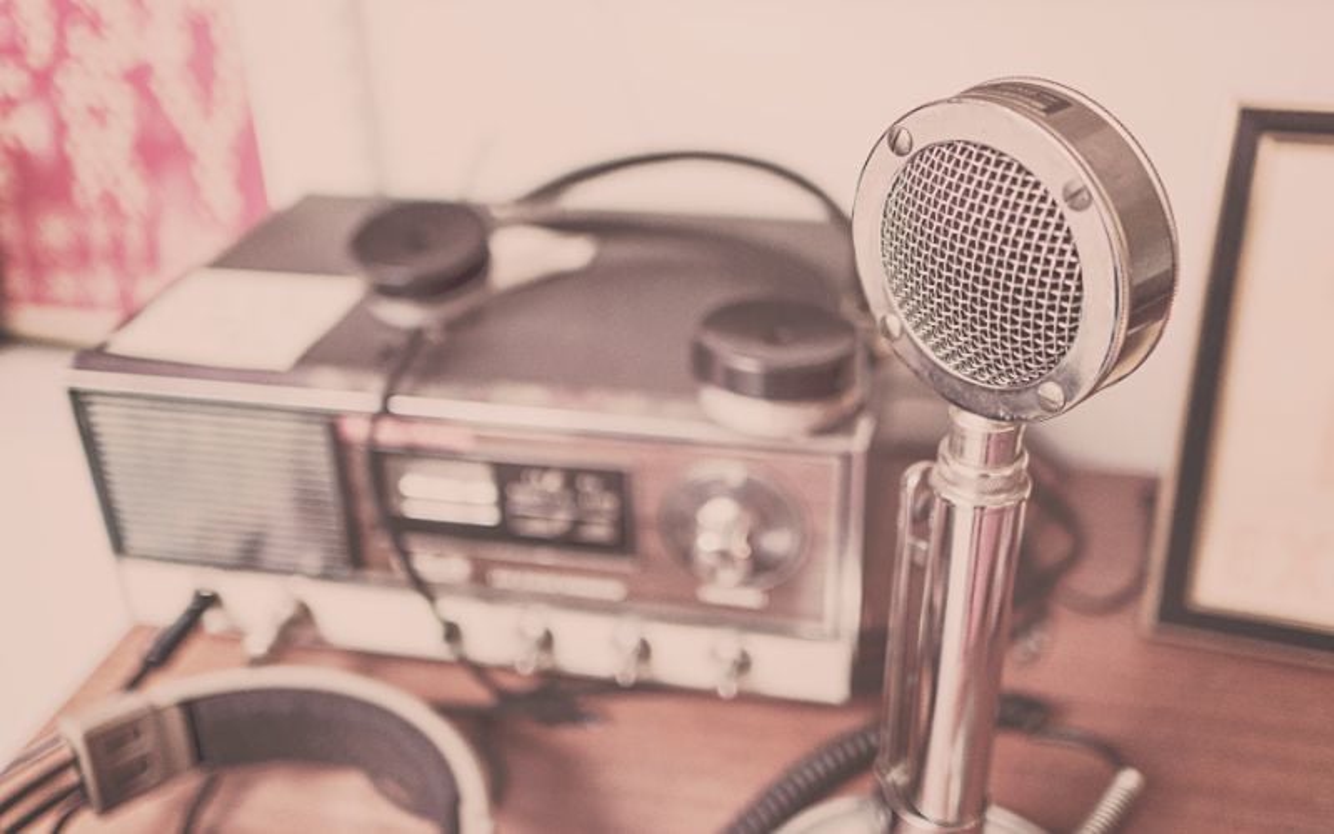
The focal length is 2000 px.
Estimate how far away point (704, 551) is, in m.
0.727
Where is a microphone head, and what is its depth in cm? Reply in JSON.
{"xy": [1016, 249], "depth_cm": 53.9}
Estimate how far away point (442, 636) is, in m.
0.773
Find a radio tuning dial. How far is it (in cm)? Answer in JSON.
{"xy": [732, 529], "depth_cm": 71.8}
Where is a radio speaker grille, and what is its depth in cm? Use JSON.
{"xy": [219, 482], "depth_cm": 76.6}
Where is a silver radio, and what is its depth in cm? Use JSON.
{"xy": [512, 444], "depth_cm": 73.0}
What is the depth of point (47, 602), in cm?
85.7
